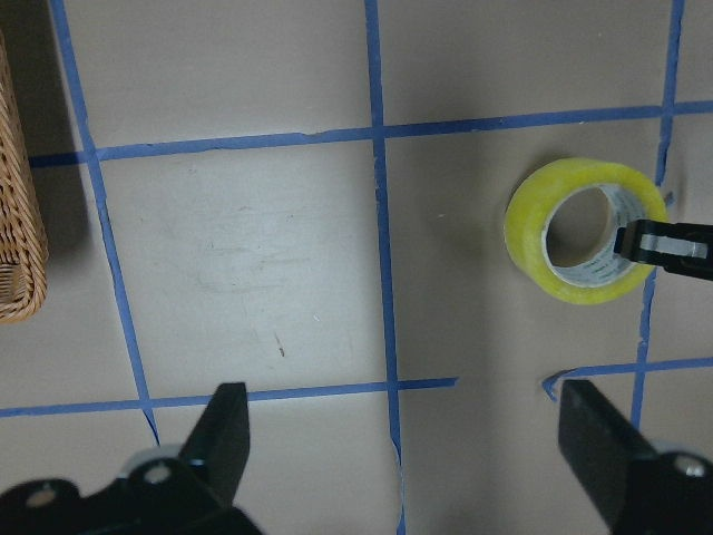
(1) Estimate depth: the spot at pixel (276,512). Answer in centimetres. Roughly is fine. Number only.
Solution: 54
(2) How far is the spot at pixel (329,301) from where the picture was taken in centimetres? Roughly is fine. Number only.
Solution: 47
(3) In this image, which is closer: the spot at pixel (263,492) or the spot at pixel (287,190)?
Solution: spot at pixel (287,190)
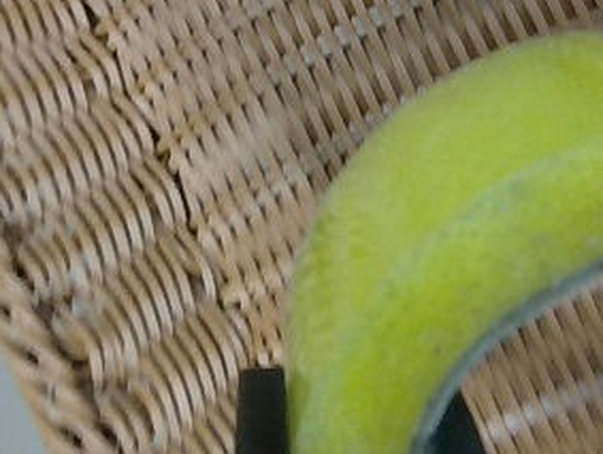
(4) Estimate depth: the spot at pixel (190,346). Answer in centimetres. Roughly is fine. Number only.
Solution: 27
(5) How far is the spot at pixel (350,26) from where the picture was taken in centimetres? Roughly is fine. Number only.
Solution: 26
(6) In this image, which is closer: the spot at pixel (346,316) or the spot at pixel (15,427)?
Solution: spot at pixel (346,316)
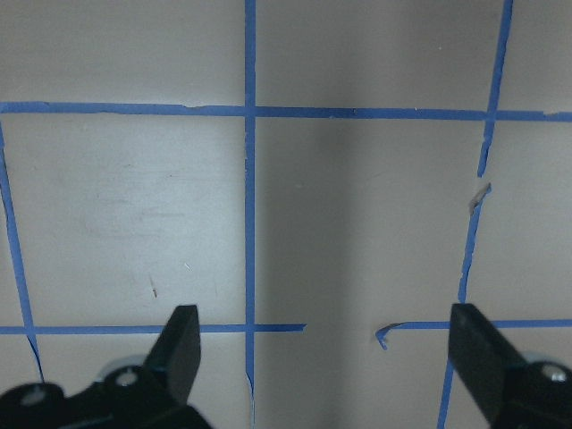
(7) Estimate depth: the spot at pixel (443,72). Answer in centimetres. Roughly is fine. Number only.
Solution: 40
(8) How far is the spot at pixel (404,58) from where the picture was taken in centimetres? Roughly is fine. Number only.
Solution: 39
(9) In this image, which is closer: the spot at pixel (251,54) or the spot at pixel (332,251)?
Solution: spot at pixel (251,54)
